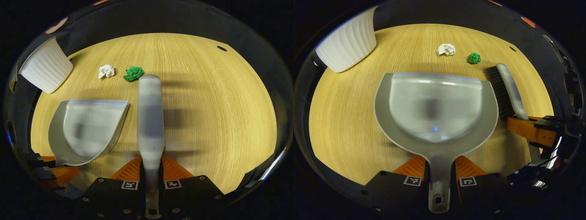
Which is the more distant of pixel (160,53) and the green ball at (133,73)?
pixel (160,53)

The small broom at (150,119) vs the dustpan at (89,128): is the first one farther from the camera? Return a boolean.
false

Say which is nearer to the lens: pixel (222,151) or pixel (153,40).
pixel (222,151)

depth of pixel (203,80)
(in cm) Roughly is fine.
19

